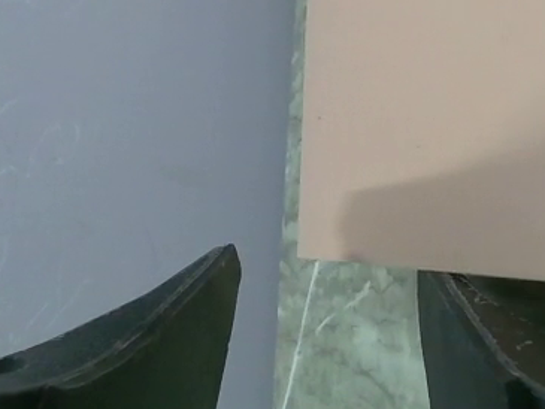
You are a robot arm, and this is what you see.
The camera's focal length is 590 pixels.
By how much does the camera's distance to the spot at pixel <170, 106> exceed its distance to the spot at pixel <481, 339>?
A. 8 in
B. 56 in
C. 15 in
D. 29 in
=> A
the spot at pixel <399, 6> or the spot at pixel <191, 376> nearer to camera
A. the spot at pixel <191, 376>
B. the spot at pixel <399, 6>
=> A
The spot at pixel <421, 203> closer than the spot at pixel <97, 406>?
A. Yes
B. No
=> B
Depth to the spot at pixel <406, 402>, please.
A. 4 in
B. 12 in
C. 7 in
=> C
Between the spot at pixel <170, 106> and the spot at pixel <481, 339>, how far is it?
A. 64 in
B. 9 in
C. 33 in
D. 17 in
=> B
